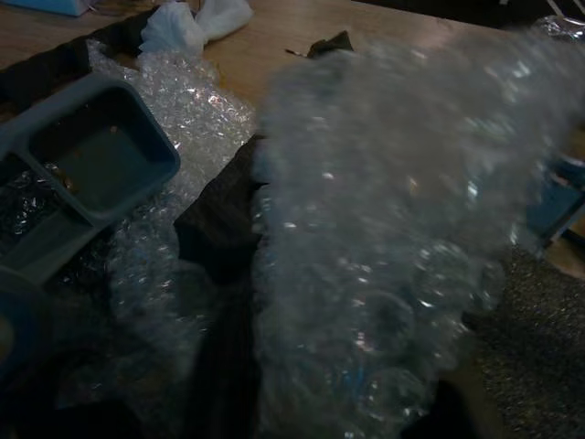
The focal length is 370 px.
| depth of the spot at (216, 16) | 0.334 m |
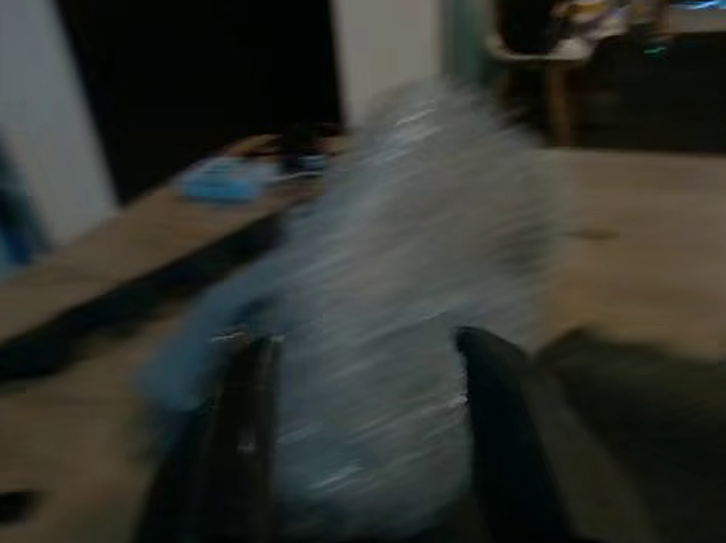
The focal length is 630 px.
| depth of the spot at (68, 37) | 0.871 m |
